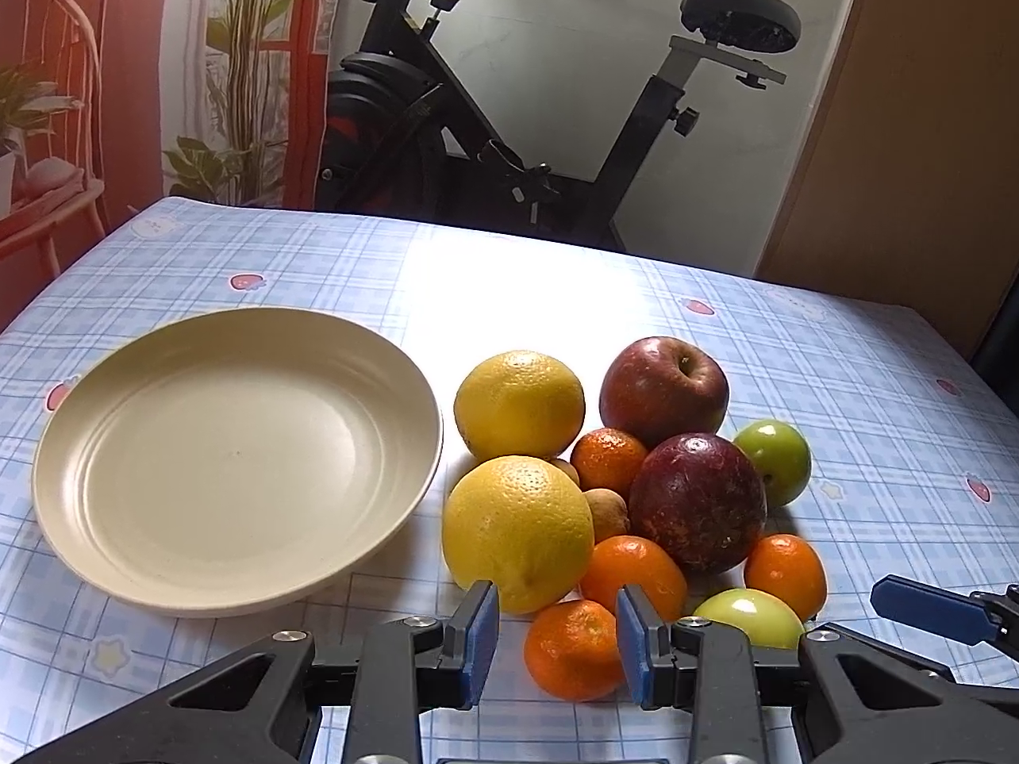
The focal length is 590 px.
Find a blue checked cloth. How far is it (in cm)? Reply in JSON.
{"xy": [930, 485], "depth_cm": 35.0}
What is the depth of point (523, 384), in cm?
25.0
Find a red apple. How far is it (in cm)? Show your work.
Position in the image: (661, 388)
Opposite edges: (611, 365), (720, 423)
Span in the image = sqrt((720 - 611)**2 + (423 - 365)**2) = 123 px
Real span ~ 6.1 cm
Depth = focal length * real span / span in the image = 590 * 6.1 / 123 = 29.3 cm
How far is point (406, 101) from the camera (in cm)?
98.4
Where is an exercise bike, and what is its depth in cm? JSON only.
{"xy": [397, 94], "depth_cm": 98.2}
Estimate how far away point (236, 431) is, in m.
0.255
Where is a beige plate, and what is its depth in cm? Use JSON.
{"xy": [229, 459], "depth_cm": 24.2}
